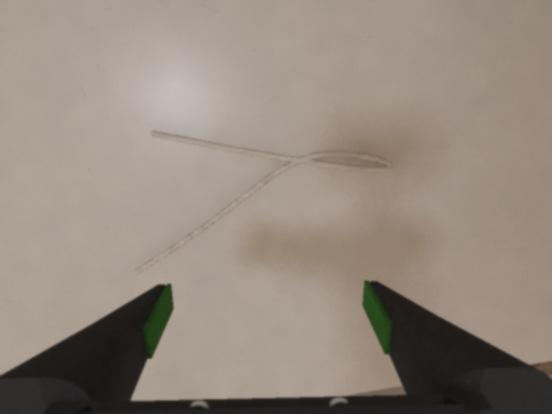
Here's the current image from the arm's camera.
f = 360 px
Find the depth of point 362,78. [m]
0.367 metres
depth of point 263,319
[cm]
42.7 centimetres
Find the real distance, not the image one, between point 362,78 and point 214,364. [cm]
37.3 centimetres
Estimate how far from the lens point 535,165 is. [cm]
41.0 centimetres
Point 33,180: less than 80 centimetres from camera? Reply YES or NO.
YES
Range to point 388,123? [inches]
15.0 inches
